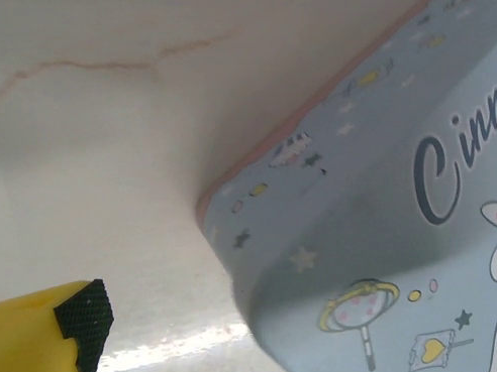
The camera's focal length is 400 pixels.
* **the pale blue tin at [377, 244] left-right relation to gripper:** Right
